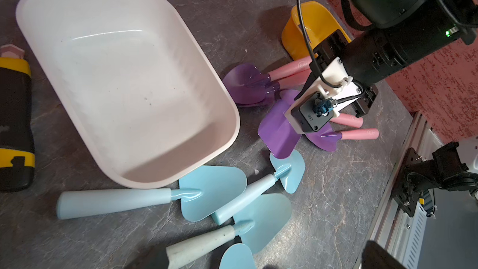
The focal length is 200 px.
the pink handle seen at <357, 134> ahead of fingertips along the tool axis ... 13.9 inches
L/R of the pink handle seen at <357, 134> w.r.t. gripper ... Right
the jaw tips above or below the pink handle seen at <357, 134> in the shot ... Below
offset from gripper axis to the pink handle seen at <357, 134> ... 8.6 inches to the right, then 4.6 inches down
